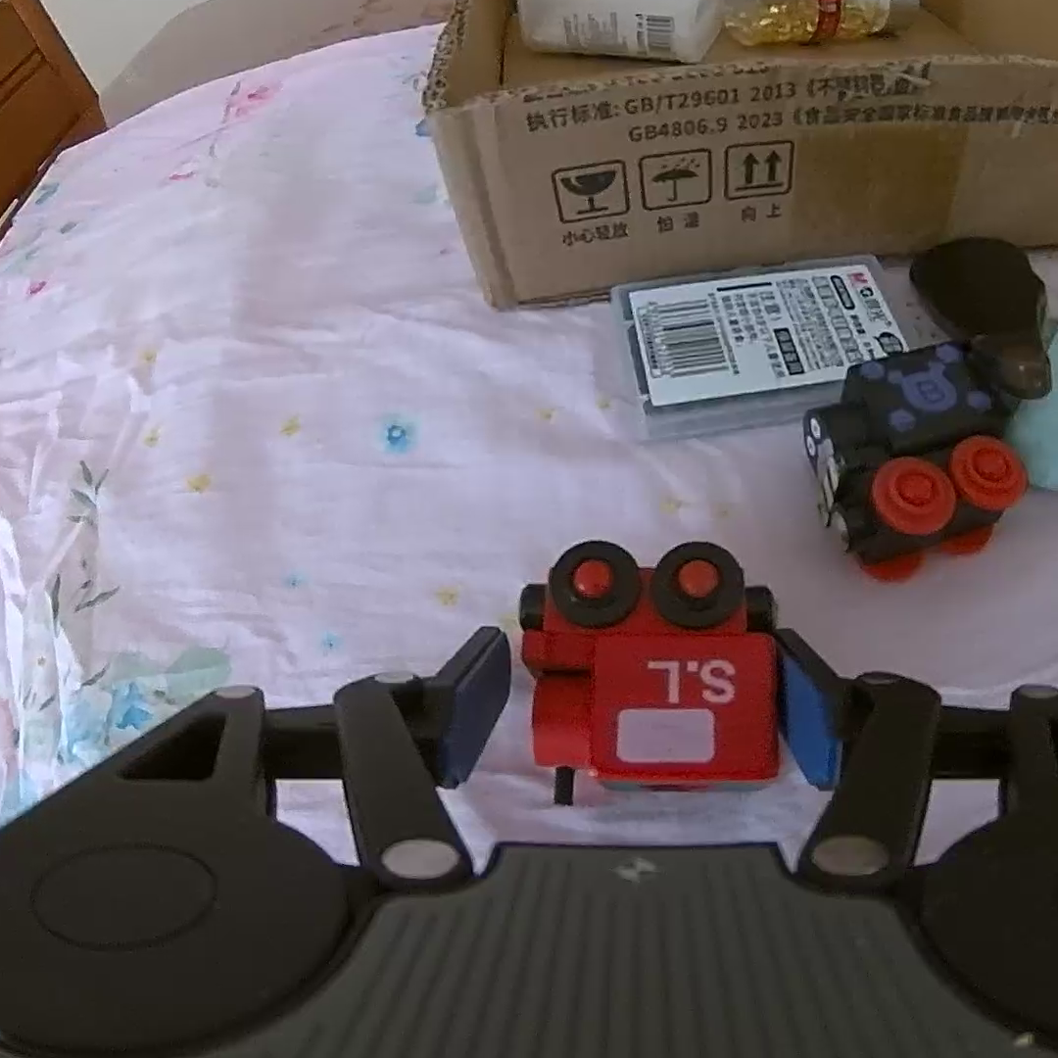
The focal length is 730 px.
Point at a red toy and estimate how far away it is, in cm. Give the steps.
Location: (651, 668)
Endpoints: (534, 677), (775, 650)
Span in the image = sqrt((775 - 534)^2 + (677 - 650)^2) = 243 px
Physical span ≈ 4.7 cm
Depth = focal length * physical span / span in the image = 730 * 4.7 / 243 = 14.1 cm
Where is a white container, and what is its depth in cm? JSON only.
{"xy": [581, 0], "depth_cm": 27.3}
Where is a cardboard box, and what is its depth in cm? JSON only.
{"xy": [1011, 116], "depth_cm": 18.0}
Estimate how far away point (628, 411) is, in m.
0.203
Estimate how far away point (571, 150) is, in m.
0.180
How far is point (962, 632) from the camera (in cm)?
16.3
